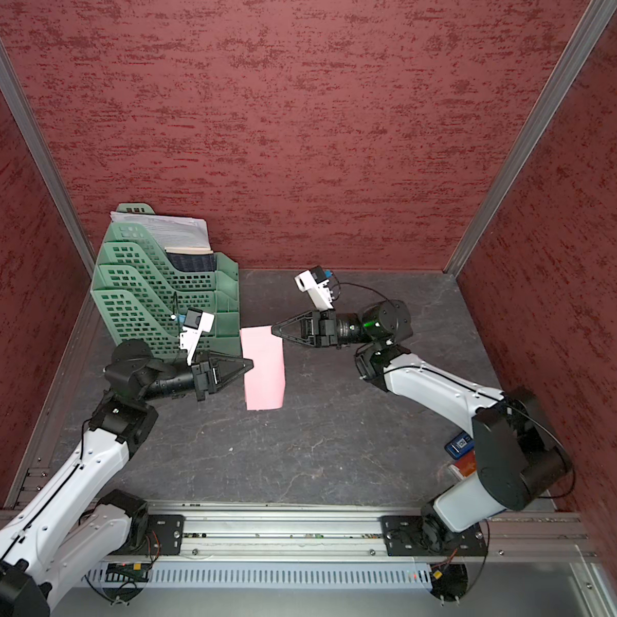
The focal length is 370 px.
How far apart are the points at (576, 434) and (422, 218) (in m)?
0.648
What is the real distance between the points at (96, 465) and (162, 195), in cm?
76.0
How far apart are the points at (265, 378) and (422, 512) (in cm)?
39.0
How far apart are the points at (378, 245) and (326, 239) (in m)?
0.173
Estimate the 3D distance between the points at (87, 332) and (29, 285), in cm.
23.9
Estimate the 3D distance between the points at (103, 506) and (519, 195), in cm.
117.5
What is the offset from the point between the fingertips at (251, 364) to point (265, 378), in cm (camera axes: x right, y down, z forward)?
2.4, 2.6, 1.4
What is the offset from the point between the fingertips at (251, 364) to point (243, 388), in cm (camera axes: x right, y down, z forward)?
-1.5, 4.4, 1.2
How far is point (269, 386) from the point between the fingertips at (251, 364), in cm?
5.3
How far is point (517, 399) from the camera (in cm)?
47.6
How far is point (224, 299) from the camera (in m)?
1.073
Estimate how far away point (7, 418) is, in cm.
83.4
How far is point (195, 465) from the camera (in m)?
0.846
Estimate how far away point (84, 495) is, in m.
0.481
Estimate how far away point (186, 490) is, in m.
0.810
